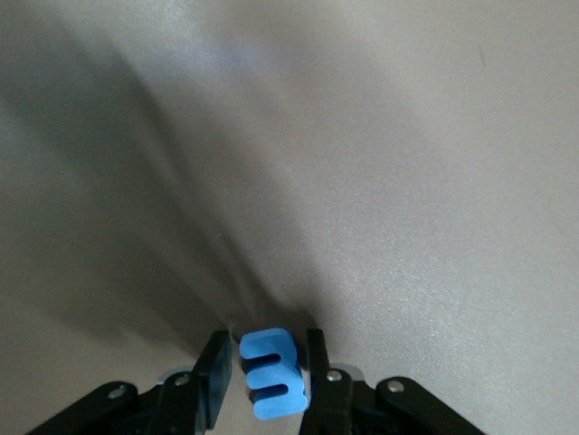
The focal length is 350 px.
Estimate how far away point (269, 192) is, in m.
0.155
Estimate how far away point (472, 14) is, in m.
0.154
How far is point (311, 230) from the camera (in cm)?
15.6
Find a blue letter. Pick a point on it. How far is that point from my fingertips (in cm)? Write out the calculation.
Where the fingertips would meet: at (268, 346), depth ≈ 16.4 cm
Blue letter: at (270, 373), depth ≈ 15.1 cm
Forward = object depth − fingertip depth = 15.1 − 16.4 = -1.3 cm
Right of the fingertips ≈ 0.1 cm
Down from the fingertips ≈ 0.7 cm
Straight-line distance = √(forward² + right² + down²) = √((-1.3)² + 0.1² + 0.7²) = 1.5 cm
